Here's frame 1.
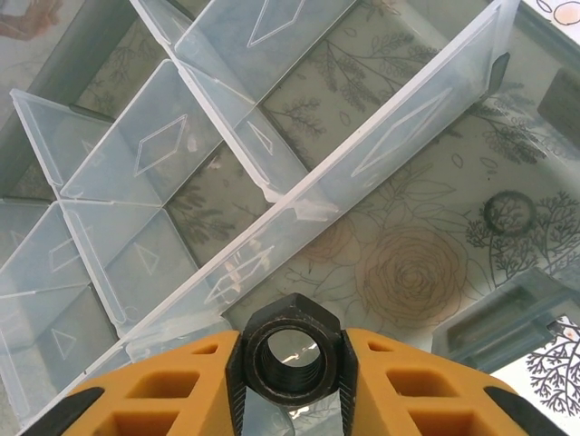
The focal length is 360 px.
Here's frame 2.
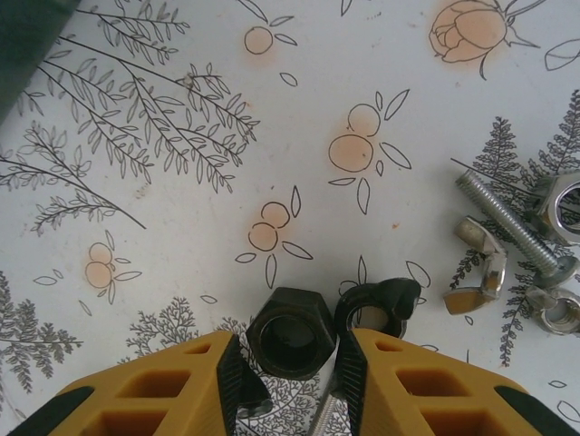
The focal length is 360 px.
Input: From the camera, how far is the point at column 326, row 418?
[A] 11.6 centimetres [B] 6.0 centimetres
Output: [A]
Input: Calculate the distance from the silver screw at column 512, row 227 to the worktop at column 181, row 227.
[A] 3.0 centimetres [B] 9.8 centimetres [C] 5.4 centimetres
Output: [B]
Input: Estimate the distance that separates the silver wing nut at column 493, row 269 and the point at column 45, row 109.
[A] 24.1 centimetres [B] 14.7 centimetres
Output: [B]
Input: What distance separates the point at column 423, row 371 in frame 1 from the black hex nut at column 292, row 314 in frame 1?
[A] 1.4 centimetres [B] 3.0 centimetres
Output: [B]
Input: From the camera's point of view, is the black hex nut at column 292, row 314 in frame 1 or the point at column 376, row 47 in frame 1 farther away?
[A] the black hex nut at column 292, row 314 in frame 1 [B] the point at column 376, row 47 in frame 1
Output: [B]
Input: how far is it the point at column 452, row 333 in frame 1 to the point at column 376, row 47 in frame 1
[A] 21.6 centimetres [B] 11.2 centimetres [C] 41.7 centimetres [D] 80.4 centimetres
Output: [B]
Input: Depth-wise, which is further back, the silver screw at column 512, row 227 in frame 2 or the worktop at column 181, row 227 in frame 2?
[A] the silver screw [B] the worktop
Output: [B]
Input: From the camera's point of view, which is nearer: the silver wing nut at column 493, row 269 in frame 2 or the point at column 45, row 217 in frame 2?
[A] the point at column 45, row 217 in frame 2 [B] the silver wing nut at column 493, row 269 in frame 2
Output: [B]
